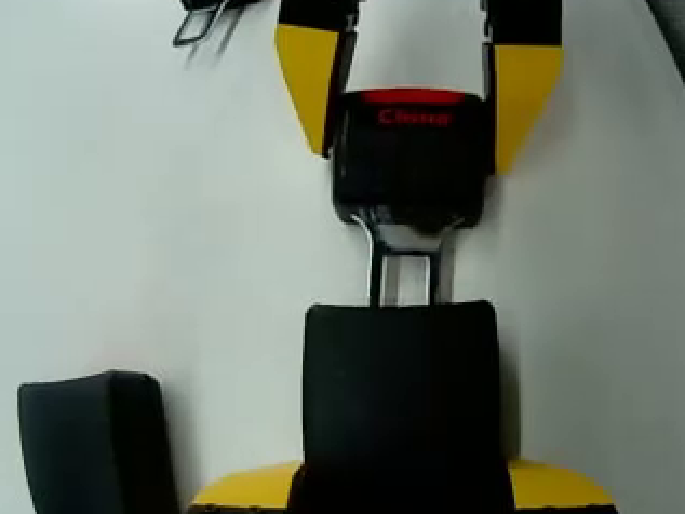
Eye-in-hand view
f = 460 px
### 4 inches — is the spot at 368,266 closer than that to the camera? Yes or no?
no

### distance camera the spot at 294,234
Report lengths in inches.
about 6.4 inches

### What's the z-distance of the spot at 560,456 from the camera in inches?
about 4.7 inches

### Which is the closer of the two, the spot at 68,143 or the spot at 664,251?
the spot at 664,251

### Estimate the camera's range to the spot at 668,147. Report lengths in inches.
about 5.8 inches

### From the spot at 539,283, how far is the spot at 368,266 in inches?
about 2.2 inches

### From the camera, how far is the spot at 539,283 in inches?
about 5.5 inches

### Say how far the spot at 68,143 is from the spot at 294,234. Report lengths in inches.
about 5.9 inches

